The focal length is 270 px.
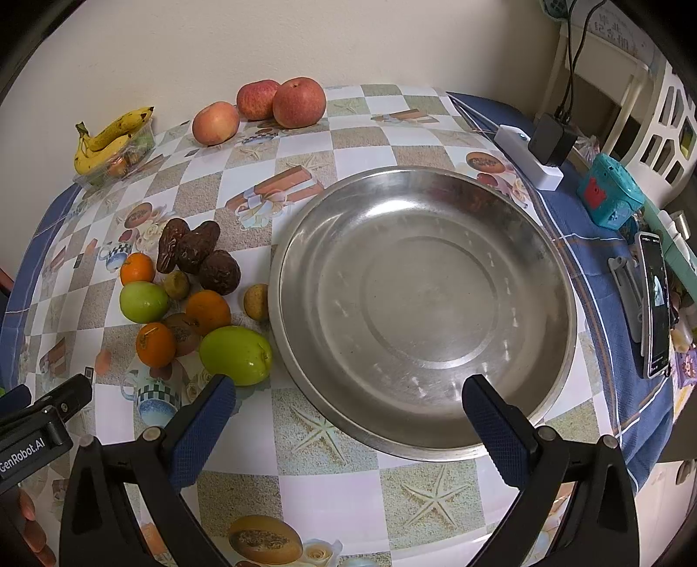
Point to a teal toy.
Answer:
[610, 192]

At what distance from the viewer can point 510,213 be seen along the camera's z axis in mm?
202

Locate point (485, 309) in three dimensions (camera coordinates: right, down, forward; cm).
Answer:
(10.9, 0.7, 19.1)

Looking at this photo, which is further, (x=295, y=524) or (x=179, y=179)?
(x=179, y=179)

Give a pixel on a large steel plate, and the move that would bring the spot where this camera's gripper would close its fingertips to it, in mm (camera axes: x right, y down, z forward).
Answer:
(425, 305), offset (57, -32, 65)

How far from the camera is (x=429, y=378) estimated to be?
171 millimetres

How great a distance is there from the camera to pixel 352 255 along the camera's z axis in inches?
8.36

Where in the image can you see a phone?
[656,301]

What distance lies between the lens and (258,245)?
0.224 meters

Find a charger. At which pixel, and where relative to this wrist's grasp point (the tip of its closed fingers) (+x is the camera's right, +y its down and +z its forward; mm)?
[551, 140], offset (244, -228, 77)

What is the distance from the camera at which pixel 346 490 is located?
13.9 centimetres

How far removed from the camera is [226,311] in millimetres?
176

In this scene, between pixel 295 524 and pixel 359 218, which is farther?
pixel 359 218

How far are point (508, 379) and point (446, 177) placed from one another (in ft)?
0.591

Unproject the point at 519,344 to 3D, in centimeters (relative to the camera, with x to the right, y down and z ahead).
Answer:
(13.4, 3.4, 17.6)

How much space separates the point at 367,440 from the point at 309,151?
0.936 ft

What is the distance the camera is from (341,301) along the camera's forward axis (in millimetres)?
196

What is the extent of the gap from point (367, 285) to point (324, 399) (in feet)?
0.315

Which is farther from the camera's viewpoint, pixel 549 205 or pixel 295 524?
pixel 549 205

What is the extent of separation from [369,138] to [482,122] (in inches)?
8.83

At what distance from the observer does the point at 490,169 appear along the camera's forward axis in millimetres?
252
